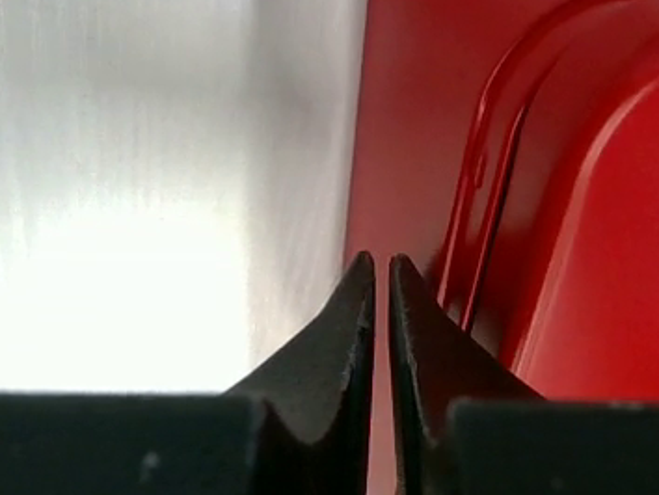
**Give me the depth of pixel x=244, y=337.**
8.3 inches

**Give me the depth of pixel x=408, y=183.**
5.9 inches

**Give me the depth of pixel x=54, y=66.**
5.6 inches

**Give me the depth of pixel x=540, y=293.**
4.6 inches

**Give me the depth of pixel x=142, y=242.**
7.0 inches

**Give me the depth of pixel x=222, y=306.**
7.8 inches

